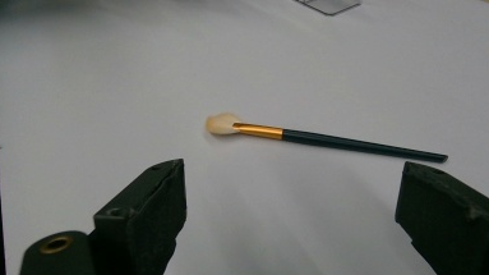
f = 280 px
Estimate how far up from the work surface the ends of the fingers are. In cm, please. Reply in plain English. The drop is 5.2 cm.
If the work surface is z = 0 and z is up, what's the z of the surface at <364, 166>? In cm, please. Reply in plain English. Its height is 0.0 cm.
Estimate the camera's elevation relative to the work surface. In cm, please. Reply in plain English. It's 14.2 cm up.
